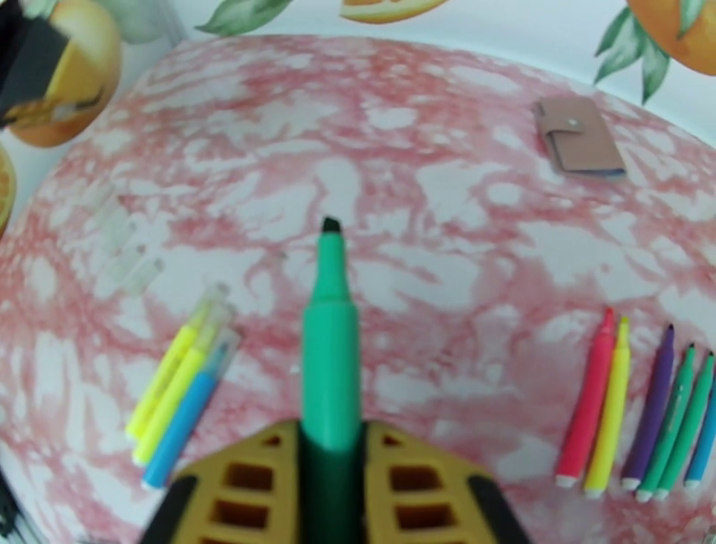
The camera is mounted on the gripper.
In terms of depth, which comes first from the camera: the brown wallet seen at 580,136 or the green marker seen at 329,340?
the green marker
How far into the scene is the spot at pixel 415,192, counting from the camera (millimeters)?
~289 mm
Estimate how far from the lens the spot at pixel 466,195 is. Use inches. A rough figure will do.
~11 in
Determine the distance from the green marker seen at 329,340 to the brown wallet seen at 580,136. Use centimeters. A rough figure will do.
~32 cm
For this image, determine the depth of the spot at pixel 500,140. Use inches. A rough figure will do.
~12 in
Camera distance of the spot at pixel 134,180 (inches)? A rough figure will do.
~14 in
